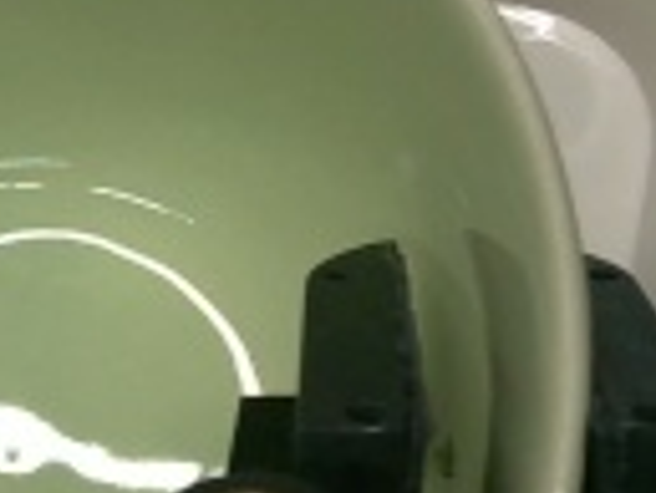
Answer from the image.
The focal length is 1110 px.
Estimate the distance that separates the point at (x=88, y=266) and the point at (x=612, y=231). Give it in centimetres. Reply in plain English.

Measured point to point, the point at (x=88, y=266) and the point at (x=612, y=231) are 7 centimetres apart.

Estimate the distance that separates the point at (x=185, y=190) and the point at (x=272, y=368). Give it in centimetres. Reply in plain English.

Measured point to point, the point at (x=185, y=190) and the point at (x=272, y=368) are 2 centimetres apart.

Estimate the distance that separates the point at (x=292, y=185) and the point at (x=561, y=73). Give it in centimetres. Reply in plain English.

Measured point to point, the point at (x=292, y=185) and the point at (x=561, y=73) are 6 centimetres apart.

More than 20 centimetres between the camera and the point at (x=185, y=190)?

no

